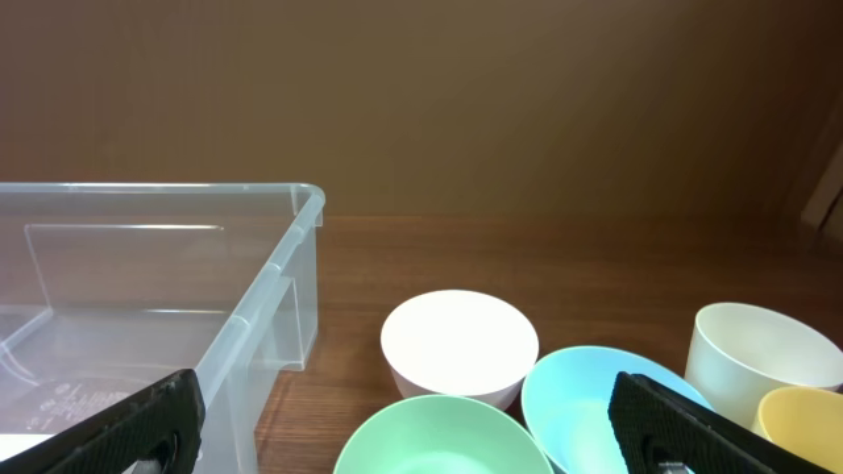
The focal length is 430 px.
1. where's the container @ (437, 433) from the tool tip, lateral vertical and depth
right by 13mm, down by 163mm, forward by 128mm
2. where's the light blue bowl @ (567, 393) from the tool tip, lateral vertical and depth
right by 110mm, down by 166mm, forward by 168mm
